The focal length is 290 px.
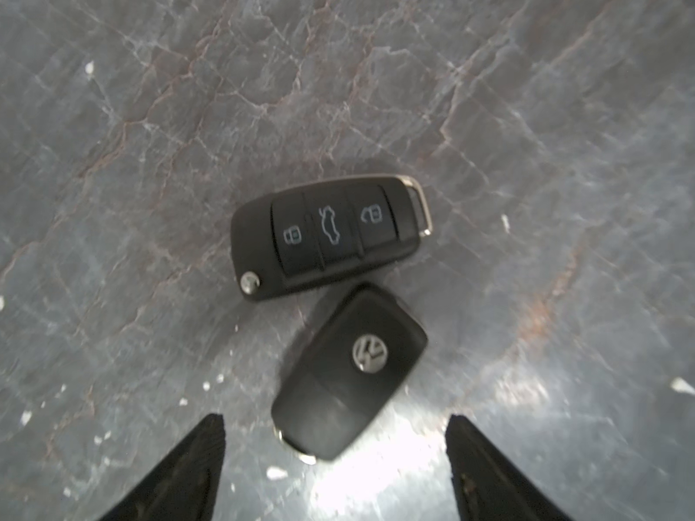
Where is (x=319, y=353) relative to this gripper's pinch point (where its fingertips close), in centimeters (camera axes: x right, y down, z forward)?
(-0.8, -2.0, 0.9)

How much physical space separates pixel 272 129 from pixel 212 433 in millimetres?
100

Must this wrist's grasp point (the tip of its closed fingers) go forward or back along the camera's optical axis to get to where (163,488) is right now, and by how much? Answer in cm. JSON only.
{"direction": "back", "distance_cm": 3.3}

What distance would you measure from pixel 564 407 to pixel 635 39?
124 millimetres

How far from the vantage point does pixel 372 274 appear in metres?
0.116

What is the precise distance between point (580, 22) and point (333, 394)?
0.485ft

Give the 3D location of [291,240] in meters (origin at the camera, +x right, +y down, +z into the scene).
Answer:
(-0.019, -0.006, 0.097)

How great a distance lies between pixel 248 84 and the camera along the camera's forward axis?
11.2 cm

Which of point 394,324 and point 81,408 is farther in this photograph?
point 81,408

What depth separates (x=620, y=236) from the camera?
10.8 centimetres

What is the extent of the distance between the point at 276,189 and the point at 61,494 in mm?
171

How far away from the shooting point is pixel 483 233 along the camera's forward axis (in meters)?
0.111

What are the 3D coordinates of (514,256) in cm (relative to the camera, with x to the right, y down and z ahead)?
(6.2, -0.1, 11.1)

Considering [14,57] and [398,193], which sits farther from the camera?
[14,57]

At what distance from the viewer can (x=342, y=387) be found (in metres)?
0.104

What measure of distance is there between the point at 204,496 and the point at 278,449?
0.049 meters

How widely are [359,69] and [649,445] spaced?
172 millimetres

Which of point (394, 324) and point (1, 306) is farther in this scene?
point (1, 306)

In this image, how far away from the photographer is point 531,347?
0.373 feet

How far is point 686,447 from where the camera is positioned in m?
0.113

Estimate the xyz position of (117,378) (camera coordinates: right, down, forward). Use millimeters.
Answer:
(-103, 49, 127)

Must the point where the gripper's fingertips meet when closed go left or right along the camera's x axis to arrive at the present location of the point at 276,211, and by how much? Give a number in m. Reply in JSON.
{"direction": "left", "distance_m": 0.022}

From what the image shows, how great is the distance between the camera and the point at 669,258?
0.352 ft

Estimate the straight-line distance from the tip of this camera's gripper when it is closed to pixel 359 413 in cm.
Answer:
1.2

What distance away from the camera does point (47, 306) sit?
127 millimetres
